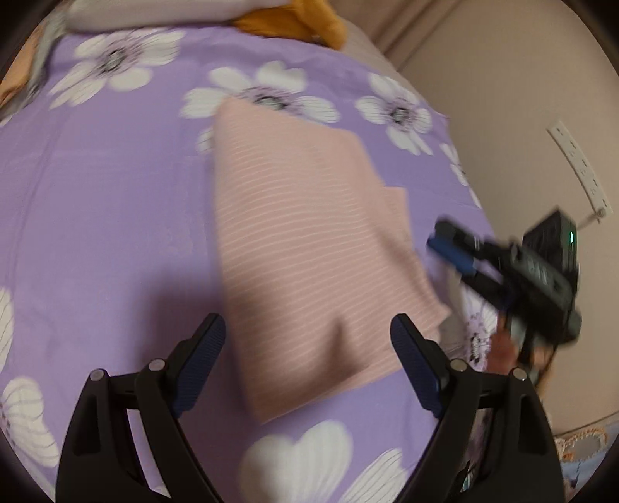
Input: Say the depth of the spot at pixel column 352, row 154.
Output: Around 24.3cm
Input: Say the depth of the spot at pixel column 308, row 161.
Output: Around 19.9cm
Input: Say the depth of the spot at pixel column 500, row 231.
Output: Around 75.7cm
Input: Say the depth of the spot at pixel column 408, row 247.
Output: Around 22.5cm
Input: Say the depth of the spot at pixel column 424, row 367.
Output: Around 7.3cm
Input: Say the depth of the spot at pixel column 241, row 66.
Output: Around 29.0cm
